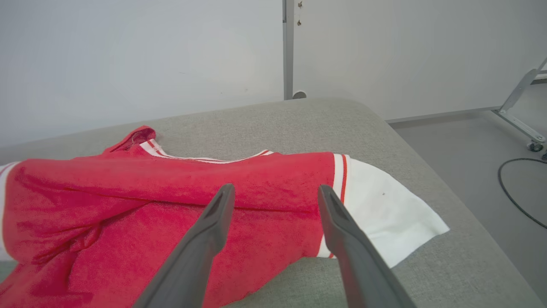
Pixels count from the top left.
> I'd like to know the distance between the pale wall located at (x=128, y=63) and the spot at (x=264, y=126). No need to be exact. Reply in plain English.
approx 14 inches
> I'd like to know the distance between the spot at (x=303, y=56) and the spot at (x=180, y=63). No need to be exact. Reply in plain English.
approx 12 inches
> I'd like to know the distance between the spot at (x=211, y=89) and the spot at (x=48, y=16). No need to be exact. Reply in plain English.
approx 13 inches
